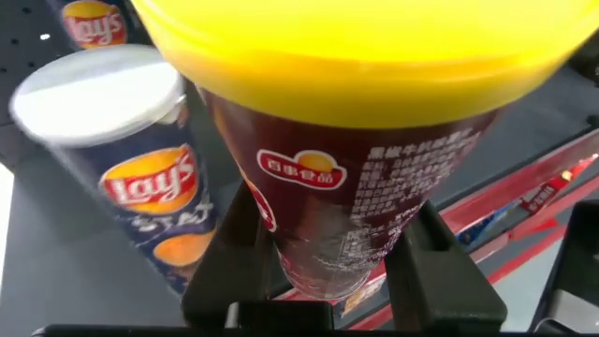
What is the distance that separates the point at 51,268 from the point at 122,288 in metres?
0.074

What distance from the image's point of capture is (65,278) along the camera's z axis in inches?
10.85

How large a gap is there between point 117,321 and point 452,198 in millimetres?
354

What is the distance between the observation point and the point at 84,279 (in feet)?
0.905

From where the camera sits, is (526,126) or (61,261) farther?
(526,126)

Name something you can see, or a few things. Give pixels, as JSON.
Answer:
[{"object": "blue can", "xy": [140, 183]}]

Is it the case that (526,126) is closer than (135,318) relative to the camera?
No

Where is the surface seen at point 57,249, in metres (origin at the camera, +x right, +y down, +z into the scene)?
(-0.234, 0.074, 0.293)

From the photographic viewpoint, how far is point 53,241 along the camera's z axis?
298 millimetres

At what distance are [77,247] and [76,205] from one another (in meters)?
0.053

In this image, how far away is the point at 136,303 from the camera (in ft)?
0.865

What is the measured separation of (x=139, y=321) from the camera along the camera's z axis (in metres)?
0.255

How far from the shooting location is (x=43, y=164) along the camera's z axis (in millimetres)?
356

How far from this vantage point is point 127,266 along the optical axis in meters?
0.286

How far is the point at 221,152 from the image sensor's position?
0.382 m

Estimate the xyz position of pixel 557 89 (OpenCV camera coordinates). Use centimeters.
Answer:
(46.7, -15.1, 54.9)

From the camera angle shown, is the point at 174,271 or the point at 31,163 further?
the point at 31,163

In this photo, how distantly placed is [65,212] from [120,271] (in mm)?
102
